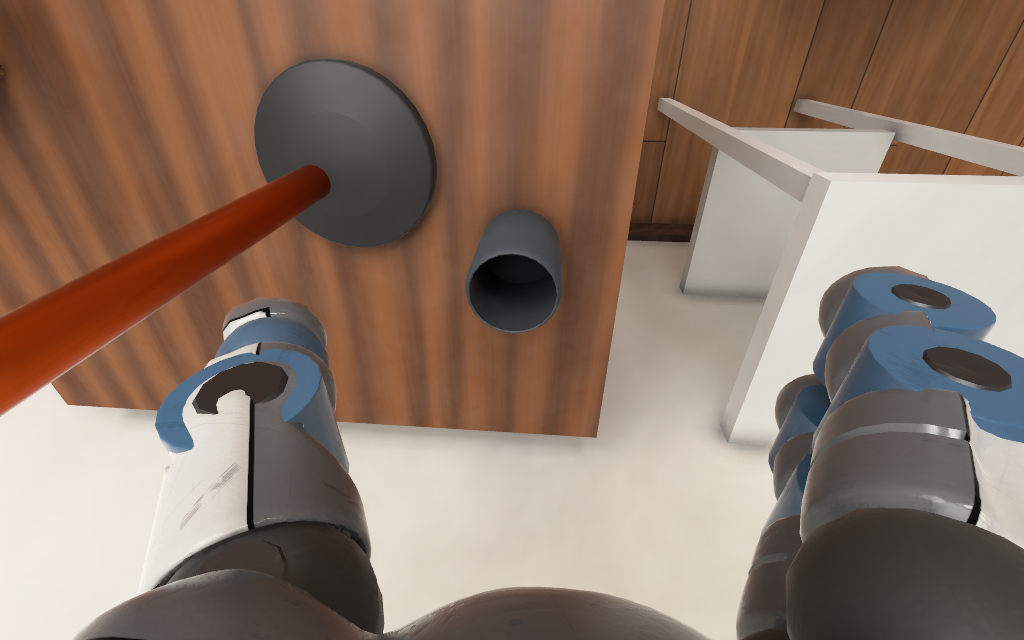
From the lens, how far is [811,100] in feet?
3.069

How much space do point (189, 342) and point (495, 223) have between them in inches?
14.09

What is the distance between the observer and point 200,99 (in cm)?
31.8

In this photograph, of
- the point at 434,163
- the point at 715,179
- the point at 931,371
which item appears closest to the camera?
the point at 931,371

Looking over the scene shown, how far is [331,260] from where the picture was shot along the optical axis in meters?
0.383

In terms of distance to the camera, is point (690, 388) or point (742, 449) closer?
point (742, 449)

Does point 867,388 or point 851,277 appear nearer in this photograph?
point 867,388

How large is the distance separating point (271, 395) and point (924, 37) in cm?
133.4

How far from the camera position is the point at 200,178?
35.1cm

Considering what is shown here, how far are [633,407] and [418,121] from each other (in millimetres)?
447

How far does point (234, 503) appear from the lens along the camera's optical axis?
0.187 ft

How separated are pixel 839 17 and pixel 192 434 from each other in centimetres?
124.8

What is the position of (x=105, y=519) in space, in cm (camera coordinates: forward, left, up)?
(44.8, 42.2, -20.7)

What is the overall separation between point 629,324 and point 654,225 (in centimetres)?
46.9

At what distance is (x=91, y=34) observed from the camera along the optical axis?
301 mm

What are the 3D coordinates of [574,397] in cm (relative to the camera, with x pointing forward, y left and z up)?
(44.7, -6.5, -8.0)

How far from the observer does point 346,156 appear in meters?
0.307

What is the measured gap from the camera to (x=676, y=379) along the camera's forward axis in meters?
0.635

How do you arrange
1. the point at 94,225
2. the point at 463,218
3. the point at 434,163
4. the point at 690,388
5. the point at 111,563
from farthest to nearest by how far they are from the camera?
the point at 690,388 → the point at 111,563 → the point at 94,225 → the point at 463,218 → the point at 434,163

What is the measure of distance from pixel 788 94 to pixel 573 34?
3.077 ft

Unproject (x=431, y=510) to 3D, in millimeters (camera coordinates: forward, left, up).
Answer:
(457, 85, -202)

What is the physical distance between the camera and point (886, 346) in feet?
0.218

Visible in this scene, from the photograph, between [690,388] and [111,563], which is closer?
[111,563]
